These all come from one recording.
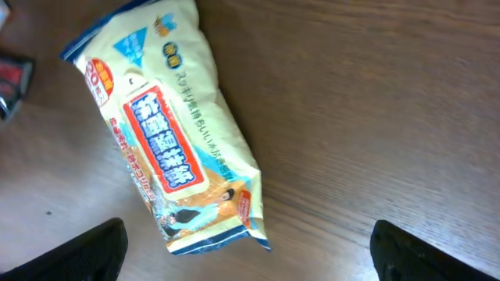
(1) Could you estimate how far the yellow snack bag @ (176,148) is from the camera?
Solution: 20.5 cm
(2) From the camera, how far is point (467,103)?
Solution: 16.9 cm
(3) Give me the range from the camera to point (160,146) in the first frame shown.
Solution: 20.7 cm
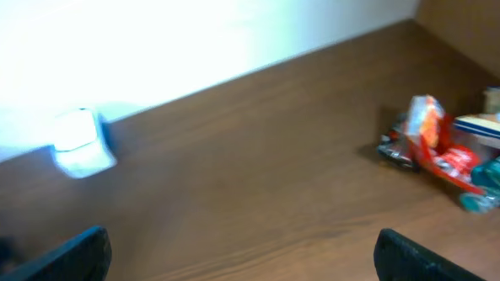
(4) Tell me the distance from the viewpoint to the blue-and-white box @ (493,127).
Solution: 37.3 cm
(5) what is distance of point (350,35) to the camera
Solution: 68.4 cm
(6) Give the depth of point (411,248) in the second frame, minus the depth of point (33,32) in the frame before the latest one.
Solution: -20.1 cm
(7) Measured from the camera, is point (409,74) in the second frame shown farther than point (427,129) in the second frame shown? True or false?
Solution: True
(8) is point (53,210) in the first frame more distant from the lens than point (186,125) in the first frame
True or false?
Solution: True
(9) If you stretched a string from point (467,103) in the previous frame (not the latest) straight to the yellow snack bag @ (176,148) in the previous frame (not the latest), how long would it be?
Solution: 21.1 cm
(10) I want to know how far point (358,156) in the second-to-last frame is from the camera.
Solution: 19.9 cm
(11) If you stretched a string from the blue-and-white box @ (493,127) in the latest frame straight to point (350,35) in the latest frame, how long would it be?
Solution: 40.2 cm
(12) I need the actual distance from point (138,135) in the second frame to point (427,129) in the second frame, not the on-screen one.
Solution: 55.6 cm
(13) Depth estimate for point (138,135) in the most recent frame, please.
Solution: 60.7 cm
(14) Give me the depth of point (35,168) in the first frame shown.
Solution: 33.3 cm
